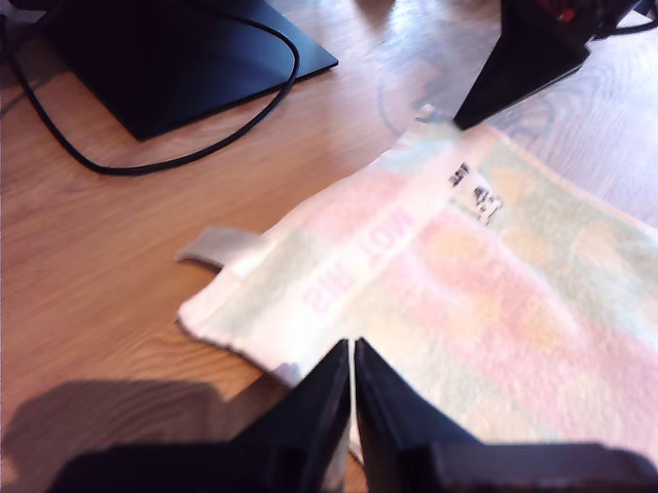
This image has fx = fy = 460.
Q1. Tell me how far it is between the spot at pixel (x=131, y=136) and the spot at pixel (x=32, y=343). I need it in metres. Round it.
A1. 0.15

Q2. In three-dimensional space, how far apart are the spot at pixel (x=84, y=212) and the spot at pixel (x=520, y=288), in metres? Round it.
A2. 0.26

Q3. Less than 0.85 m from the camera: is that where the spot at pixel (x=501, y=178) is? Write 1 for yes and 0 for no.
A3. 1

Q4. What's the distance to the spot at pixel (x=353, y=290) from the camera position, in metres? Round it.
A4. 0.25

